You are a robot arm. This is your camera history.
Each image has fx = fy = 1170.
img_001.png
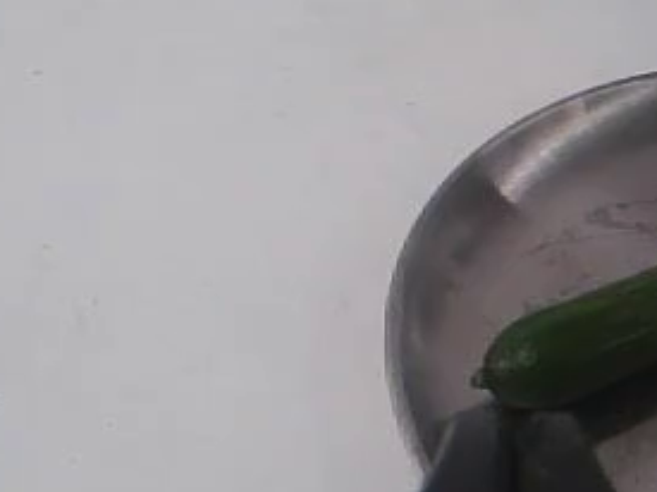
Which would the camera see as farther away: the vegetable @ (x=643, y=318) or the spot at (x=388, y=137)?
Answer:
spot at (x=388, y=137)
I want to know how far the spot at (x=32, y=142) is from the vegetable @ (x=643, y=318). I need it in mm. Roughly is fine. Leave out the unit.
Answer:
225
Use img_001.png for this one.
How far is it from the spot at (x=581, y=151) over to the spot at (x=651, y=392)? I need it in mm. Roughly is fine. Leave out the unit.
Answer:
102
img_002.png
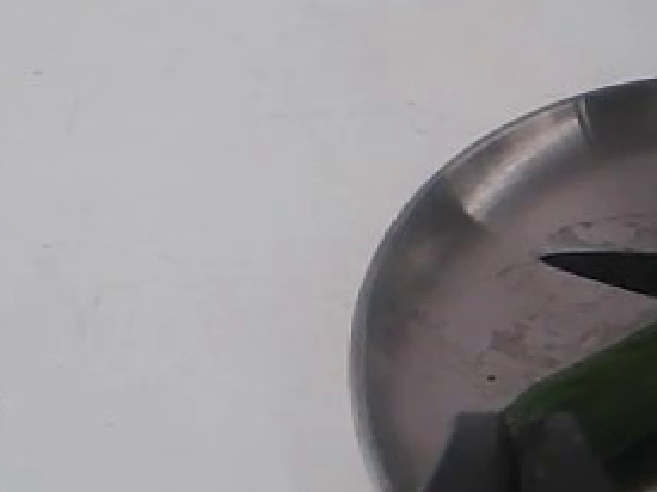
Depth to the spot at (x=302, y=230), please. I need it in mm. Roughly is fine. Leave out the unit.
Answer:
370
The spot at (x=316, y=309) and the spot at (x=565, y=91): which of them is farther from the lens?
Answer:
spot at (x=565, y=91)
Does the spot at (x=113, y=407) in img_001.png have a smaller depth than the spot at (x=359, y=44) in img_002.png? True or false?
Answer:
true
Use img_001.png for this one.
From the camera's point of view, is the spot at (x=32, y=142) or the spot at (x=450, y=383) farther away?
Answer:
spot at (x=32, y=142)
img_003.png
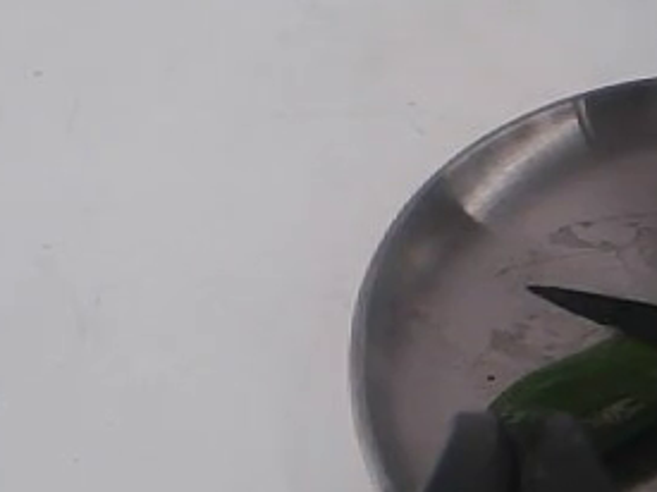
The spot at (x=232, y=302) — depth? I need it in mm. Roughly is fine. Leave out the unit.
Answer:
346
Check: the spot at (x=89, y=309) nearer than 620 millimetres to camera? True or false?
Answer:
true
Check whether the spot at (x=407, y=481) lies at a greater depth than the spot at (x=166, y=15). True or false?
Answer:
false
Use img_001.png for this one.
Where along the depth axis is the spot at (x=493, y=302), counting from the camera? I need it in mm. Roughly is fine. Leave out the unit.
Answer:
334
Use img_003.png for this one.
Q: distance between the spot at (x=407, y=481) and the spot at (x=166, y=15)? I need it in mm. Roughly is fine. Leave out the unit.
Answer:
265
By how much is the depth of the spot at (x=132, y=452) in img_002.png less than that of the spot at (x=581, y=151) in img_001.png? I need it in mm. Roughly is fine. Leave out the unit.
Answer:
69
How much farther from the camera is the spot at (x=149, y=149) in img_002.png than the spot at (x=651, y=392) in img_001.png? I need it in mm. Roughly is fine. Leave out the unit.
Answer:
111
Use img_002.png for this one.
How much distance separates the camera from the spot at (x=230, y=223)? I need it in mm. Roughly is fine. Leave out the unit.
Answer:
375
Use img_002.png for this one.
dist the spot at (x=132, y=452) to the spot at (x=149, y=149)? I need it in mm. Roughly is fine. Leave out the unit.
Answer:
135
